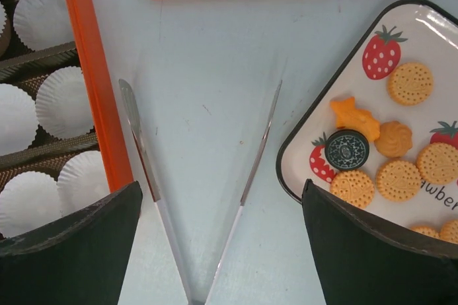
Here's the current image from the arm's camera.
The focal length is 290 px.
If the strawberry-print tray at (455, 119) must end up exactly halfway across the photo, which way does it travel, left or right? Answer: left
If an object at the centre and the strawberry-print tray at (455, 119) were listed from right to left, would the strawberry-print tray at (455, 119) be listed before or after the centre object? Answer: before
